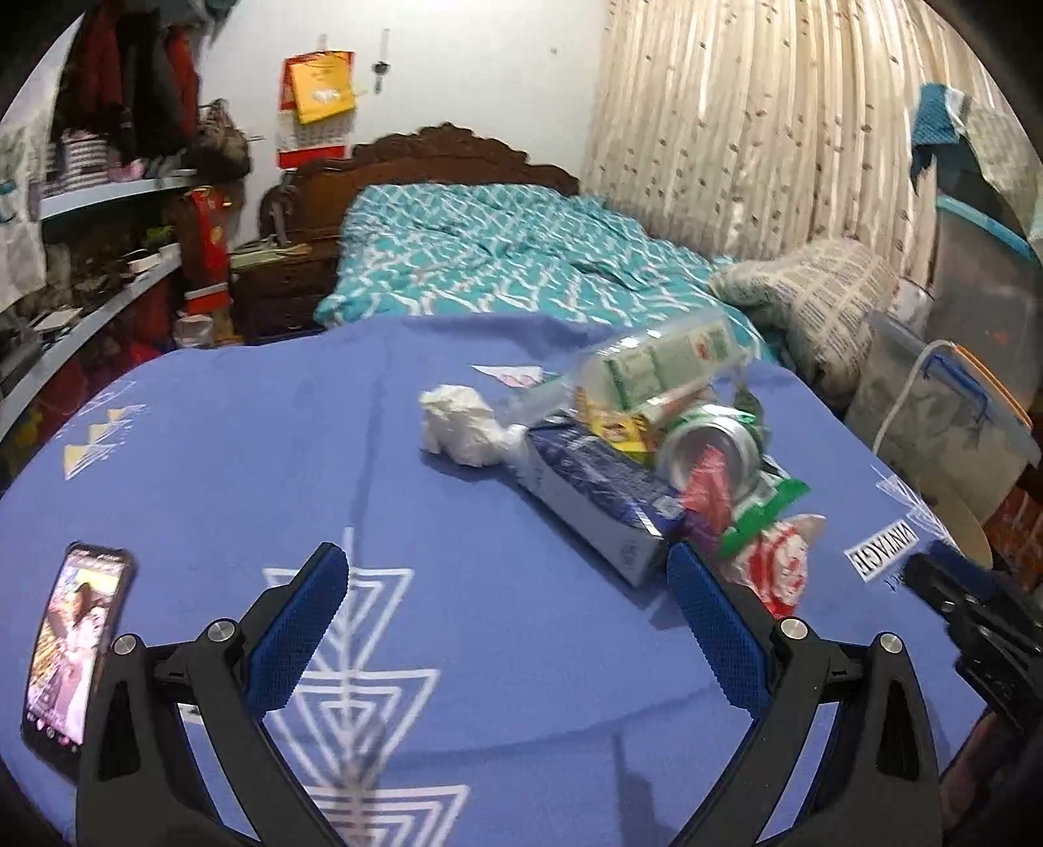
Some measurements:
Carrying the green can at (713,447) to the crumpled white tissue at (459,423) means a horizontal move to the left in the frame.
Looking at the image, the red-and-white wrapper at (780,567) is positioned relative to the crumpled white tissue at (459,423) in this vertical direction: down.
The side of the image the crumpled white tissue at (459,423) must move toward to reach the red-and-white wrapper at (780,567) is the right.
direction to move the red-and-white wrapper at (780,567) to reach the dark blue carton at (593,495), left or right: left
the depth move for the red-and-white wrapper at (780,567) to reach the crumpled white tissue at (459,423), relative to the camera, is farther
